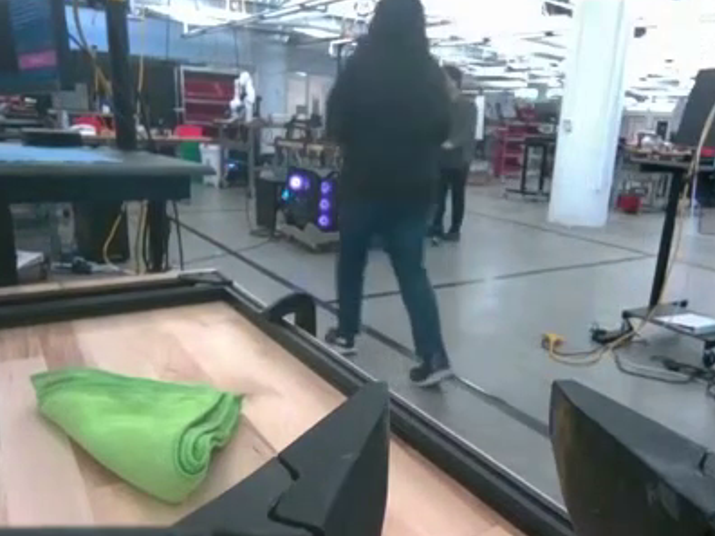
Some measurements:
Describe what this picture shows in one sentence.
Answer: A folded green cloth lies on a wooden tabletop in front of dark gripper fingers, while two people are in a large workshop-like space behind it.
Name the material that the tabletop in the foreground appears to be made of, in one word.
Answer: Wood
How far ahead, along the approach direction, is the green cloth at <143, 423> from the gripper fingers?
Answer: 27.1 cm
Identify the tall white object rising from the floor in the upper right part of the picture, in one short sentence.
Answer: It is a white structural column.
